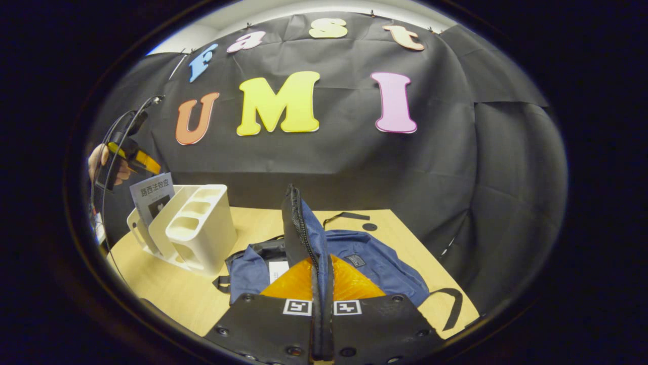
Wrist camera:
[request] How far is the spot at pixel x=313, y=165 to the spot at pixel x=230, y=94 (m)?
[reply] 0.563 metres
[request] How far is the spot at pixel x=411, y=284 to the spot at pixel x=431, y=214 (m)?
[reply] 0.490 metres
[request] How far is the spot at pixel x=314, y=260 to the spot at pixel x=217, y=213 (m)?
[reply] 0.330 metres
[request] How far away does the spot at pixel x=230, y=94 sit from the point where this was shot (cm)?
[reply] 53.1 centimetres
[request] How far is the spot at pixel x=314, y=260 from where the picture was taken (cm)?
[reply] 12.3 centimetres
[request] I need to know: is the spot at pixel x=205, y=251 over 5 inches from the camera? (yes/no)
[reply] yes
